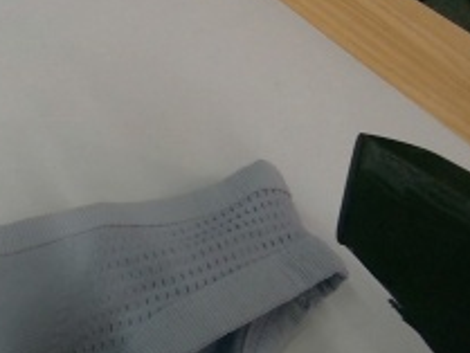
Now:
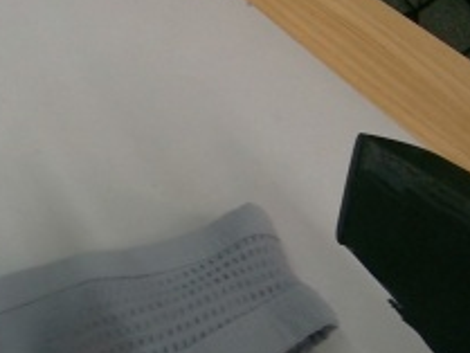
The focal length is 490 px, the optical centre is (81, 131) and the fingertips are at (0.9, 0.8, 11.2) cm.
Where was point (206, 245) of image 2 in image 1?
[219, 199]
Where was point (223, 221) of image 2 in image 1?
[236, 177]
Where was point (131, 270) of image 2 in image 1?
[144, 220]
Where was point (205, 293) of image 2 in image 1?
[217, 241]
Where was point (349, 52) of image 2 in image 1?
[349, 26]
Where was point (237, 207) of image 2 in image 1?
[249, 164]
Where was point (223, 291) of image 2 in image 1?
[235, 240]
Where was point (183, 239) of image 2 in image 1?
[194, 193]
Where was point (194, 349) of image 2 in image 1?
[206, 291]
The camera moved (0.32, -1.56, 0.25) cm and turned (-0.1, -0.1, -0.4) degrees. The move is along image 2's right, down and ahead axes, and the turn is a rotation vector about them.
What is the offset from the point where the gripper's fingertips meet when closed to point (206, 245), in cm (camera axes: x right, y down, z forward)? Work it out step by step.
Match in image 1: (219, 199)
Lens distortion: small
Corrected for the turn = (219, 199) rotated by (0.1, 0.1, 0.4) degrees = (219, 199)
Shift in y = 199 − 245 = -46 px
Pixels from centre = 199 − 131 = 68 px
Depth = (focal length × move down − pixels from centre × move ahead) / shift = (490 × (-1.56) − 68 × 0.25) / (-46) = (-764.4 − 17) / (-46) = -781.4 / (-46) = 17.0 cm
Right of the camera = (x − centre x) × depth / focal length = (206 − 81) × 17.0 / 490 = 4.3 cm
Down from the camera = (y − centre y) × depth / focal length = (245 − 131) × 17.0 / 490 = 4.0 cm
Offset = (right, down, depth) − fingertips = (4.3, 4.0, 17.0) − (0.9, 0.8, 11.2) = (3.4, 3.2, 5.8) cm
Would the fingertips close on that exact spot? no
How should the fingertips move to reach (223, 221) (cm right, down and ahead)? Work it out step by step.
Match in image 1: (236, 177)
Lens distortion: small
Corrected for the turn = (236, 177) rotated by (0.1, 0.1, 0.4) degrees = (237, 177)
Shift in y = 177 − 221 = -44 px
Pixels from centre = 177 − 131 = 46 px
Depth = (focal length × move down − pixels from centre × move ahead) / shift = (490 × (-1.56) − 46 × 0.25) / (-44) = (-764.4 − 11.5) / (-44) = -775.9 / (-44) = 17.6 cm
Right of the camera = (x − centre x) × depth / focal length = (223 − 81) × 17.6 / 490 = 5.1 cm
Down from the camera = (y − centre y) × depth / focal length = (221 − 131) × 17.6 / 490 = 3.2 cm
Offset = (right, down, depth) − fingertips = (5.1, 3.2, 17.6) − (0.9, 0.8, 11.2) = (4.2, 2.4, 6.4) cm
Would the fingertips close on that exact spot? no
